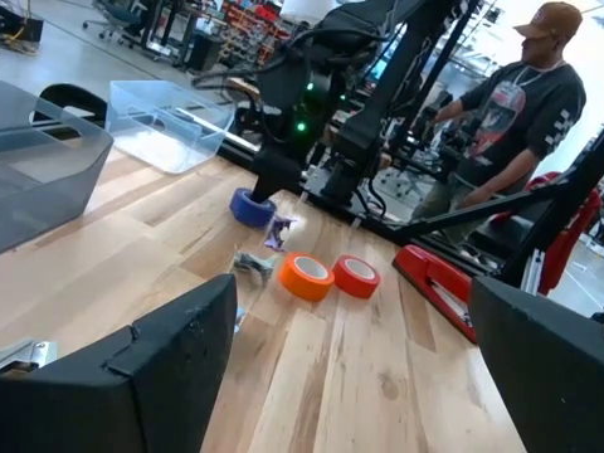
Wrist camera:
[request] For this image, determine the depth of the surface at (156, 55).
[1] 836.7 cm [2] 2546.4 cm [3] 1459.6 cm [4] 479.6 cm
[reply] [4] 479.6 cm
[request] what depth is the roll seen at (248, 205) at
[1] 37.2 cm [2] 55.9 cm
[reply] [2] 55.9 cm
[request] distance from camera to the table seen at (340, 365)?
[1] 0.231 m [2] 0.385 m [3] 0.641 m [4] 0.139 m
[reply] [2] 0.385 m
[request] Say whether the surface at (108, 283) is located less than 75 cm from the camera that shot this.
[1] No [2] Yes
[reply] [2] Yes
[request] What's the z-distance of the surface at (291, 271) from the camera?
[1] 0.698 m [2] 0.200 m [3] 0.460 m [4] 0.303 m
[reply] [3] 0.460 m
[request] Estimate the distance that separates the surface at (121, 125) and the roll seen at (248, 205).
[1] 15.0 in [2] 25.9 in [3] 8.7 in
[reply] [3] 8.7 in
